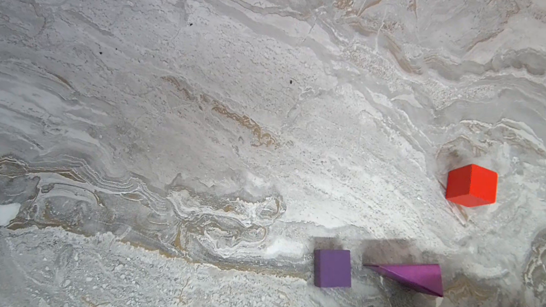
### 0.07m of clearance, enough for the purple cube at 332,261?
Yes

